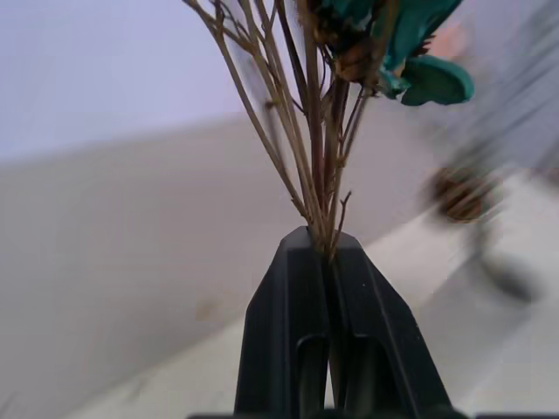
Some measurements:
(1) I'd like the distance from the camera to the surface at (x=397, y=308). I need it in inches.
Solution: 2.7 in
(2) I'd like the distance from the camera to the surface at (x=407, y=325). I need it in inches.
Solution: 2.6 in
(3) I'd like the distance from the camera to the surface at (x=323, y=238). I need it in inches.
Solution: 3.2 in
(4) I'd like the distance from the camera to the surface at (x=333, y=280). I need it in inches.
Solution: 2.8 in
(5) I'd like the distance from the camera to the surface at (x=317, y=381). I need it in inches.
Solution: 2.6 in
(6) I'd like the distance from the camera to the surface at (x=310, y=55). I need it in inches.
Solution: 3.0 in
